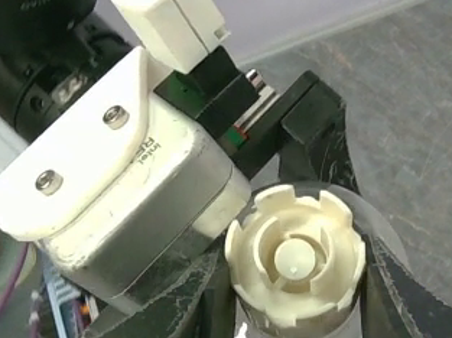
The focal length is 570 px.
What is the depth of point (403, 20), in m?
0.854
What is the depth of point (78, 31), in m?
0.200
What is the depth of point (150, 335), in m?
0.084
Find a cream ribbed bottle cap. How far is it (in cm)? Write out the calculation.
Position in the image: (292, 253)
Endpoints: (273, 188), (316, 317)
Size in pixels = √((316 - 273)² + (317 - 188)²) = 136 px
Real size ≈ 3.1 cm
Depth = focal length × real size / size in pixels = 570 × 3.1 / 136 = 13.0 cm
